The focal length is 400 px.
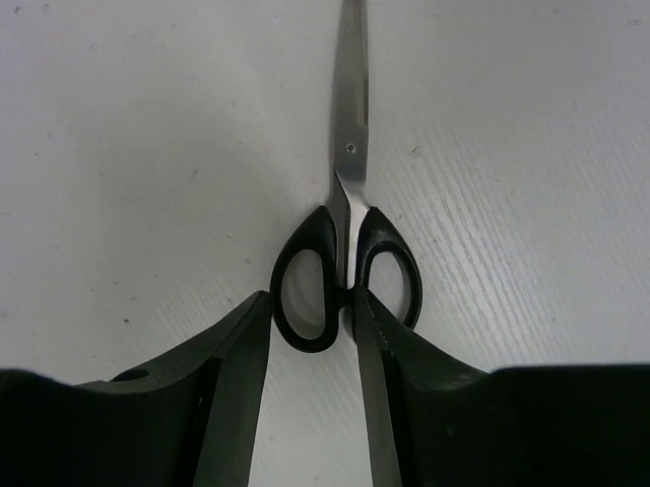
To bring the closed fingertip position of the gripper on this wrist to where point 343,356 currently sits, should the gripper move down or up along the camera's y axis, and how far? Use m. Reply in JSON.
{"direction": "down", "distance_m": 0.030}

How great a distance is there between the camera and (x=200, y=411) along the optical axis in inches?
2.67

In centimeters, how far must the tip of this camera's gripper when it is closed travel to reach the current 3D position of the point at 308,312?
2.8

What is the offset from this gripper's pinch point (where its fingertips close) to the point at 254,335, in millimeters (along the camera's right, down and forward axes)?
(-15, 6, -36)

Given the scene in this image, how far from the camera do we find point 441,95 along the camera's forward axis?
0.164 m

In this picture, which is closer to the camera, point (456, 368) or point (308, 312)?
point (456, 368)

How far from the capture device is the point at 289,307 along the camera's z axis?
0.574 feet

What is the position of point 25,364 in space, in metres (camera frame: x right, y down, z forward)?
(-0.138, 0.054, 0.182)

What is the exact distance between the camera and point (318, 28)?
16.1cm

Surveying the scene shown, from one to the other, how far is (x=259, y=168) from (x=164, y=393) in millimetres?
124

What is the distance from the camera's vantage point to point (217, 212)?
6.73 inches

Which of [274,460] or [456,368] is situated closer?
[456,368]

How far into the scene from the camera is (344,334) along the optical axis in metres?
0.177

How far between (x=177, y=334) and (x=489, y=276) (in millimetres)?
139

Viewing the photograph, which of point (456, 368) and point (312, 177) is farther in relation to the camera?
point (312, 177)

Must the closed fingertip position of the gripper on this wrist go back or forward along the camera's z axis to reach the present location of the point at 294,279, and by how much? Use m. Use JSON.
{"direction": "forward", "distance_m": 0.024}

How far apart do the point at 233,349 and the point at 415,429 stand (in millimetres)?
50

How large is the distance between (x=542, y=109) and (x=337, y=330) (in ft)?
0.412

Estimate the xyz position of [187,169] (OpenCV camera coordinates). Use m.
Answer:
(-0.059, -0.032, 0.169)

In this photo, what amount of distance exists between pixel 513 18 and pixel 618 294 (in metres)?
0.125

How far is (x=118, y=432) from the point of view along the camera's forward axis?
4.8 centimetres

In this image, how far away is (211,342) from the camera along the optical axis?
9.4 cm

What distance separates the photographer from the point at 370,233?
16.7 centimetres

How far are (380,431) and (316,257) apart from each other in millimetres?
98

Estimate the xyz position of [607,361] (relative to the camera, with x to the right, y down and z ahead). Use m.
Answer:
(0.126, 0.052, 0.177)
